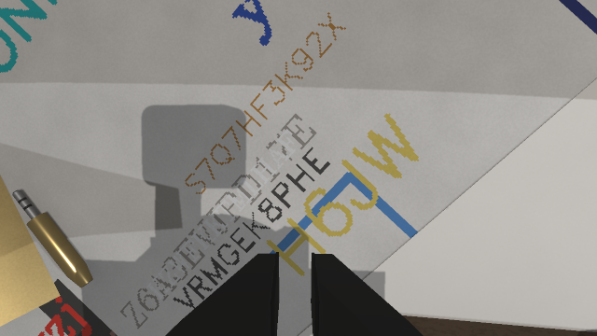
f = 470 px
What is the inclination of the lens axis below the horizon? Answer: around 77°
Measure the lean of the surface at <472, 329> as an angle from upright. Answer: around 0°
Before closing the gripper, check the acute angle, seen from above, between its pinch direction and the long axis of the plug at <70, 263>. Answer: around 51°
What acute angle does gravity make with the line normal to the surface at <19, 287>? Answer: around 45°
